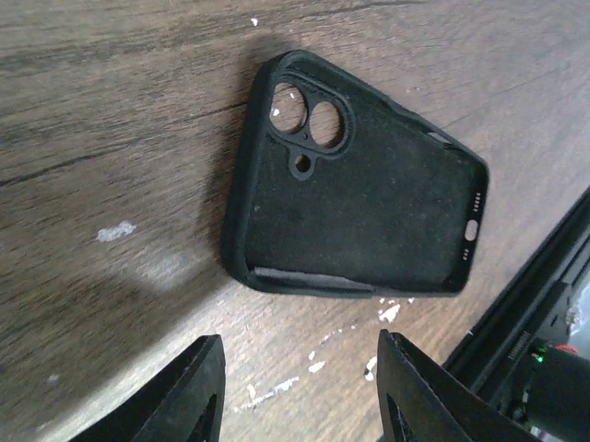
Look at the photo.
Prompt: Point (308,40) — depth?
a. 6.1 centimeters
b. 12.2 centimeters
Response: b

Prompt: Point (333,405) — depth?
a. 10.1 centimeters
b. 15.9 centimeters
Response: b

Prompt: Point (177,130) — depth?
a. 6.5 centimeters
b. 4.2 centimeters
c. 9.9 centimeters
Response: c

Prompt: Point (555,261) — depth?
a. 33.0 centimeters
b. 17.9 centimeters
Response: a

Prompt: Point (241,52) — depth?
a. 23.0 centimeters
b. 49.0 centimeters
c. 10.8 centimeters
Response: c

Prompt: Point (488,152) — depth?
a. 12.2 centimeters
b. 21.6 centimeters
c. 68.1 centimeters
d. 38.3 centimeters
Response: b

